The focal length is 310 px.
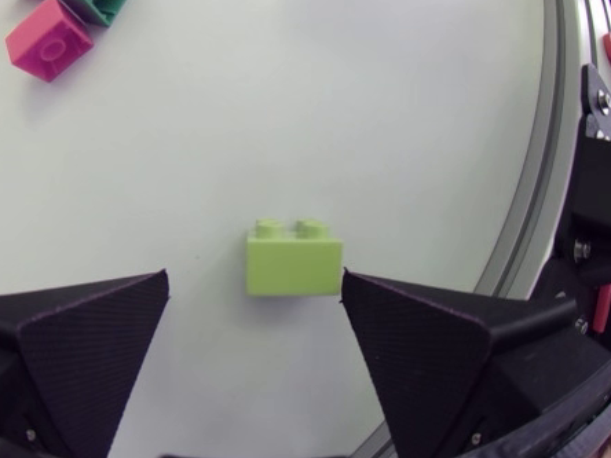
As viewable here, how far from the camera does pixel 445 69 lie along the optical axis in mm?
136

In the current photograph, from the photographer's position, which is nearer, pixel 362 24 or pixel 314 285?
pixel 314 285

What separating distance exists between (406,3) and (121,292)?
18.1 cm

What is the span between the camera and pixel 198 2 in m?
0.111

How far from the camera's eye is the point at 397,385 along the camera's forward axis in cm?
7.5

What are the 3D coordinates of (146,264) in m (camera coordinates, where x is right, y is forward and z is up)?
(-0.069, 0.123, -0.017)

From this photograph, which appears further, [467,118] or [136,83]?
[467,118]

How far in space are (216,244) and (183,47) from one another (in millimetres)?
90

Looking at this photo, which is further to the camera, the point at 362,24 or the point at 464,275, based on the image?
the point at 464,275

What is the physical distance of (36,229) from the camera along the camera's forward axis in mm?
111

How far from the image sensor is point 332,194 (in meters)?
0.133

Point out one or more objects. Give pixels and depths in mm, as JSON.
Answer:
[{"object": "bench", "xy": [238, 112], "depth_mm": 122}, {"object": "lime brick", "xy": [295, 260], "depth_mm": 100}]

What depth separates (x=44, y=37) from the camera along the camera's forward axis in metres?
0.075

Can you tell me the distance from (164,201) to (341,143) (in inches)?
3.15

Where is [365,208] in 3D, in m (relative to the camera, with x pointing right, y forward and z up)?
(0.027, 0.136, 0.009)

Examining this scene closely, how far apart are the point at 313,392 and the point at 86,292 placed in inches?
4.83

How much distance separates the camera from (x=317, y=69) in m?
0.125

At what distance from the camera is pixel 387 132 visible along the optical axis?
5.26 inches
